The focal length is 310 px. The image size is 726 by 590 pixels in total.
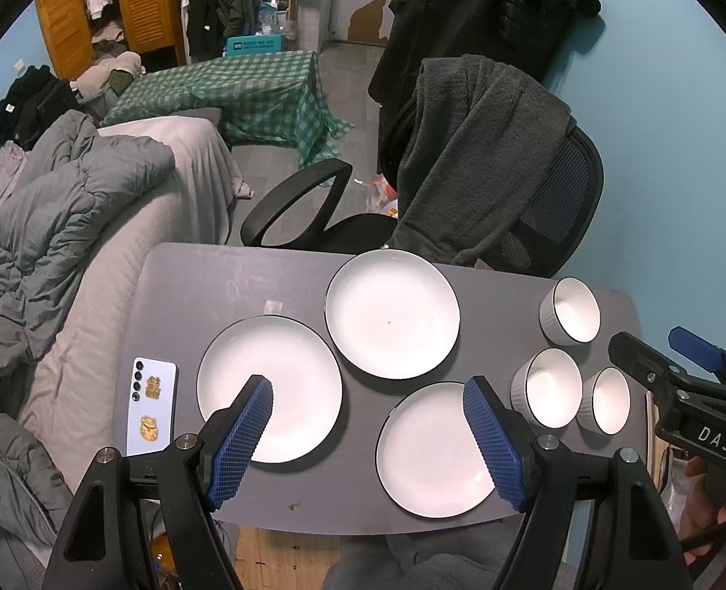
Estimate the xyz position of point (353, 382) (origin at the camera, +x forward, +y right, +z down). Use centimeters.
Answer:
(35.9, -1.2, 10.4)

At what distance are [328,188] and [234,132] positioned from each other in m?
0.57

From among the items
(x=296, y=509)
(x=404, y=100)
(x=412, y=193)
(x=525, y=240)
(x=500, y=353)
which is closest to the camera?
(x=296, y=509)

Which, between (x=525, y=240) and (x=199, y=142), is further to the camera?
(x=199, y=142)

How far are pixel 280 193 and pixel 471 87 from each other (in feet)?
1.27

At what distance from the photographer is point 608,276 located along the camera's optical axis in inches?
22.62

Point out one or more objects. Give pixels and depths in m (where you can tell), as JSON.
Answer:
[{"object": "phone", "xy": [151, 408], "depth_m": 0.299}, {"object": "black office chair", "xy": [554, 209], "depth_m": 0.465}, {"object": "grey duvet", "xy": [57, 220]}, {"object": "grey table", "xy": [248, 280], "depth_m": 0.388}, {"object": "small bowl", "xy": [607, 401], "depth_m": 0.363}]

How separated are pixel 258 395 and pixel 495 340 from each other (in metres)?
0.38

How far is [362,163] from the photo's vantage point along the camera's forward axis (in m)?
1.41

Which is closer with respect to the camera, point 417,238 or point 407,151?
point 407,151

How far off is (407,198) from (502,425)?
605 mm

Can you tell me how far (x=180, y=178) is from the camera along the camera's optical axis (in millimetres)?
760

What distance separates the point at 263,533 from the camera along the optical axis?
2.439 feet

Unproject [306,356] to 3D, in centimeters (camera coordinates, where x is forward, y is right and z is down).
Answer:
(34.8, -6.5, 7.0)

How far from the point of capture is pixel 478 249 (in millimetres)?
605

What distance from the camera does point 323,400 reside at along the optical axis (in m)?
0.33

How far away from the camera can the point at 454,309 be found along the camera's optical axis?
378 mm

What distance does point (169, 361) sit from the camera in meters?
0.33
